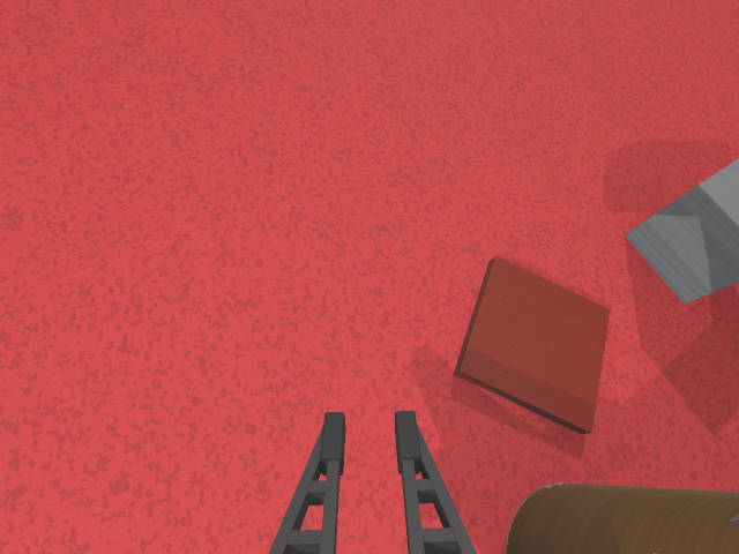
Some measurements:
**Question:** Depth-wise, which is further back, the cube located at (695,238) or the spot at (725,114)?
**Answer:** The spot at (725,114).

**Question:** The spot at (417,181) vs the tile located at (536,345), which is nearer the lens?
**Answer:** The tile located at (536,345).

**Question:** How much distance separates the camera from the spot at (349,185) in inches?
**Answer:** Around 7.9 in.

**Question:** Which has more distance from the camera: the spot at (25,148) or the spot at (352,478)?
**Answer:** The spot at (25,148).

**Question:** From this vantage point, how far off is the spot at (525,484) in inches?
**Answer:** Around 6.4 in.

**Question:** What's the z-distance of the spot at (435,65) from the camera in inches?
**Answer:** Around 9.8 in.

